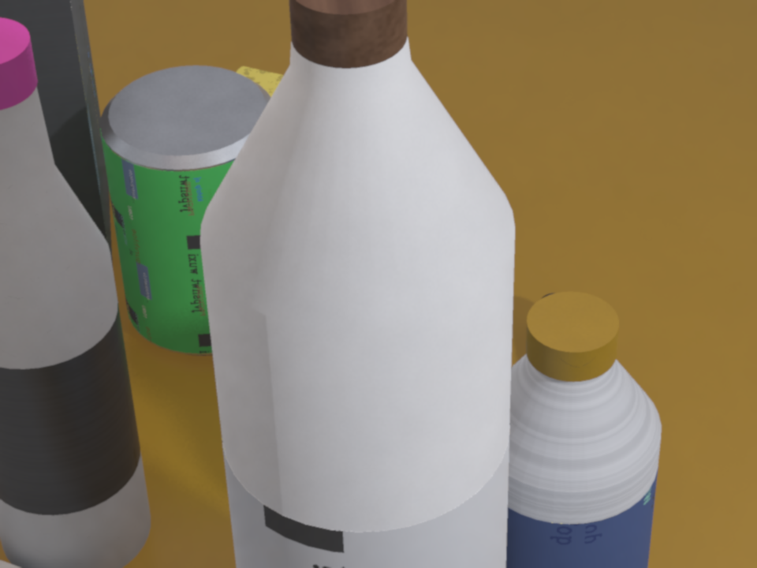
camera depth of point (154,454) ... 78.0 cm
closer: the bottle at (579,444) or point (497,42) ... the bottle at (579,444)
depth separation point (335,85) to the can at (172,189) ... 29.1 cm
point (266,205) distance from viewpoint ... 48.9 cm
